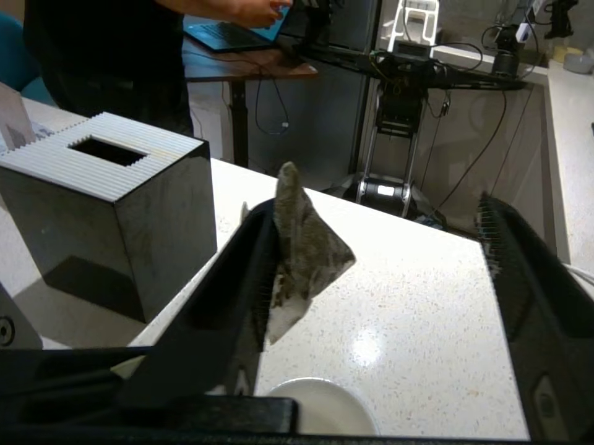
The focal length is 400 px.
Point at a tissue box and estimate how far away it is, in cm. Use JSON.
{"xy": [104, 211], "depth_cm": 32.9}
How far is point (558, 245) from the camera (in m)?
0.643
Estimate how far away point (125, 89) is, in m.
0.890
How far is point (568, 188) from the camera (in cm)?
74.4
